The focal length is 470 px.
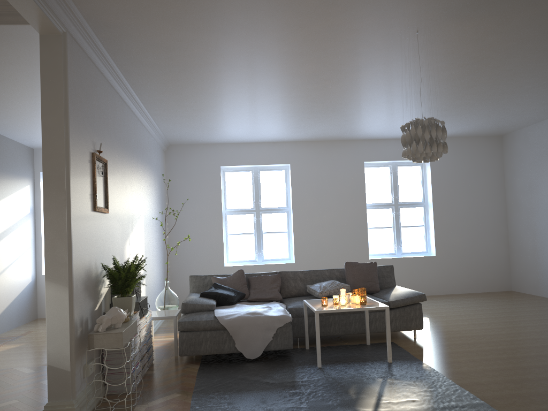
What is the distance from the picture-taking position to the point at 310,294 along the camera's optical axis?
5644 mm

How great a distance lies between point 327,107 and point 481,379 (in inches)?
145

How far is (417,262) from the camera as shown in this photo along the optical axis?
8.35 metres

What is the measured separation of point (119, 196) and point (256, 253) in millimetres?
3963

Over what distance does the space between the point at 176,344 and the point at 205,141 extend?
3.97 m

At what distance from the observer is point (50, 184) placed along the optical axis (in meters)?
3.15

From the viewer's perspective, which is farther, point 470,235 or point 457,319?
point 470,235

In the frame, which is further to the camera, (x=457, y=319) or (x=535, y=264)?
(x=535, y=264)

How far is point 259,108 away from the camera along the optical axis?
5.97 m

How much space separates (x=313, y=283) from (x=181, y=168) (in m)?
3.44

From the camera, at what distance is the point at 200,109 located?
592 centimetres

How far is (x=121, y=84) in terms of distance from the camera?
469 cm

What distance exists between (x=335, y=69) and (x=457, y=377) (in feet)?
9.78

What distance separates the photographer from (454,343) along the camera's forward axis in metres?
4.87

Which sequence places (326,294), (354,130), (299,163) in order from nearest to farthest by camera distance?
(326,294) < (354,130) < (299,163)

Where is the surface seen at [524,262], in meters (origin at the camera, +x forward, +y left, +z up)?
(8.09, -4.27, -0.84)

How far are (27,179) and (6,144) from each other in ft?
2.64

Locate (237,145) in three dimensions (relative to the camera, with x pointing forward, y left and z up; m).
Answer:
(8.17, 0.62, 1.16)

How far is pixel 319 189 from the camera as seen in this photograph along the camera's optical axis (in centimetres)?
826

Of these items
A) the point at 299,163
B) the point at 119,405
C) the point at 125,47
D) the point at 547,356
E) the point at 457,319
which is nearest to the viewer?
the point at 119,405

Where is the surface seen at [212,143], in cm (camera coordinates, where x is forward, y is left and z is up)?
(805, 104, 118)

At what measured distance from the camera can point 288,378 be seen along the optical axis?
154 inches

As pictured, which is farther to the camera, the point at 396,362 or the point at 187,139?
the point at 187,139
